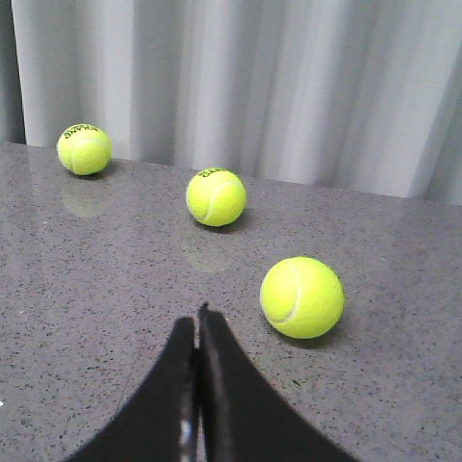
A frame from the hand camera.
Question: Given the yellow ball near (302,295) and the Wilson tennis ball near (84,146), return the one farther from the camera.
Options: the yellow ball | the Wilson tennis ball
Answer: the Wilson tennis ball

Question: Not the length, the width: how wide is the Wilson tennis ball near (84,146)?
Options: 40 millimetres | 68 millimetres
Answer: 68 millimetres

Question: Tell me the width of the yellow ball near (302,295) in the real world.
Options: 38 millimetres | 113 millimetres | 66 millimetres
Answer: 66 millimetres

